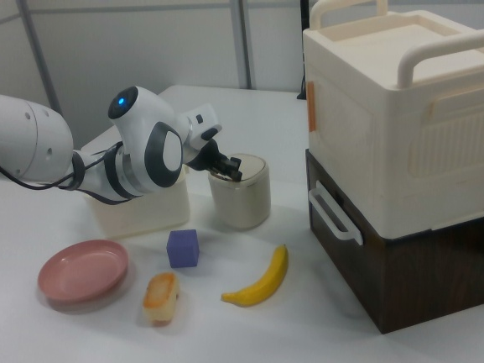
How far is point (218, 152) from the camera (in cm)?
101.8
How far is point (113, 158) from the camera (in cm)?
87.3
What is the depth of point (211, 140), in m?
1.010
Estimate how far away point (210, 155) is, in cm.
100.1
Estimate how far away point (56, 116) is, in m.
0.682
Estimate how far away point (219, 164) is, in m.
1.029
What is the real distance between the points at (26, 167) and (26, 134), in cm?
4.5
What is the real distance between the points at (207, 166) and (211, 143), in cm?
4.8
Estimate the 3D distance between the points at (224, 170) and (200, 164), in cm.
8.6
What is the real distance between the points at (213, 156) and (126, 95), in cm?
22.3
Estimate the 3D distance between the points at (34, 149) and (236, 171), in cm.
47.3
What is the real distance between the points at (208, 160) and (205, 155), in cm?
1.5
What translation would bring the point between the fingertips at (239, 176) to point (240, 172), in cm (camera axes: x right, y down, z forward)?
0.2, -0.8, -2.1
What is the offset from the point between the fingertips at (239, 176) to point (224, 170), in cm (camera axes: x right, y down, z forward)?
-3.3, -1.1, -6.1
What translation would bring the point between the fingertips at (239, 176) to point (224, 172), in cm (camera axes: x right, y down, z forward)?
-3.3, -0.6, -6.6
